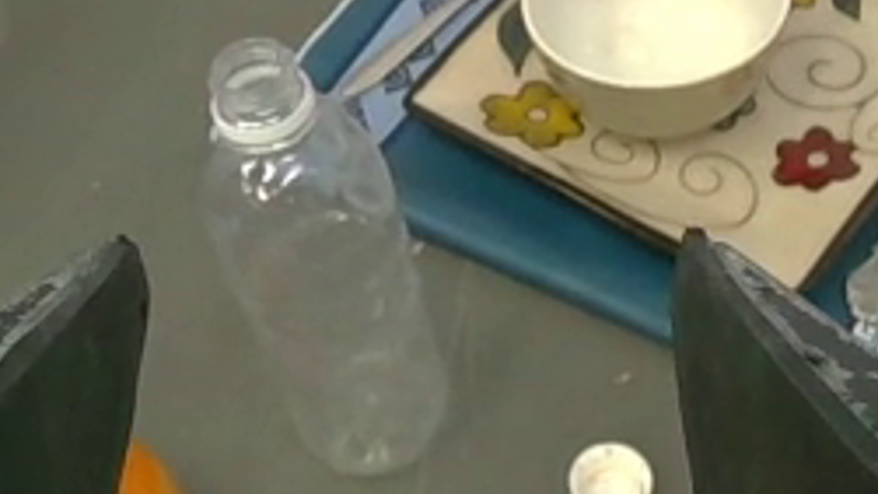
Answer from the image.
To move the white cap at pixel x=606, y=485 farther from the middle of the picture, which way would it have to go, left or right? Answer in JSON. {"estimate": "right"}
If a laser pointer held at the white cap at pixel x=606, y=485 put its dot on the bottle at pixel x=306, y=215, in which direction across the image was it shining, right or left? Answer in JSON. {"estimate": "left"}
